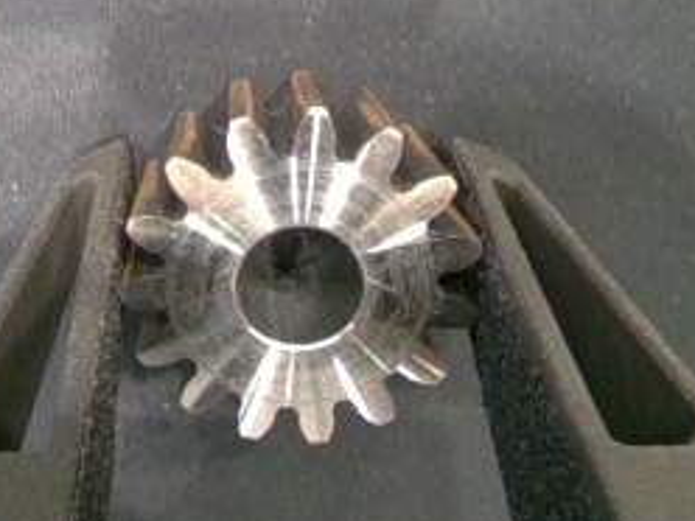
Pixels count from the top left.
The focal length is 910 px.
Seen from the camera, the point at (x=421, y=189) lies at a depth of 10.7 cm.
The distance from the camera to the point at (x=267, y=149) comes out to 10.6 cm.
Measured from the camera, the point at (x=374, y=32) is 12.0 cm away.
